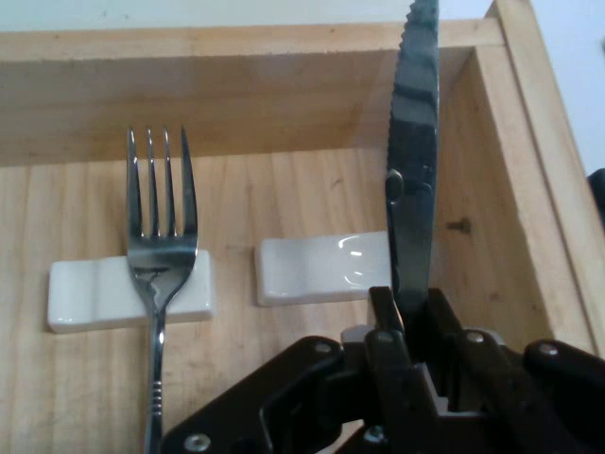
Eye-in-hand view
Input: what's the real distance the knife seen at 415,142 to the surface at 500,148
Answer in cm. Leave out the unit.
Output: 9
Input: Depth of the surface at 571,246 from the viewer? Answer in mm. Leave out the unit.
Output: 225
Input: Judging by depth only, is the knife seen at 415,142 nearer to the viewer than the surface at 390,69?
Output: yes
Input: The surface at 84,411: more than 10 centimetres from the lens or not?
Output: yes
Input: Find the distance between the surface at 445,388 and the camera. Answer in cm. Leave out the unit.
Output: 15
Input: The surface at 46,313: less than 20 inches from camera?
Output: yes
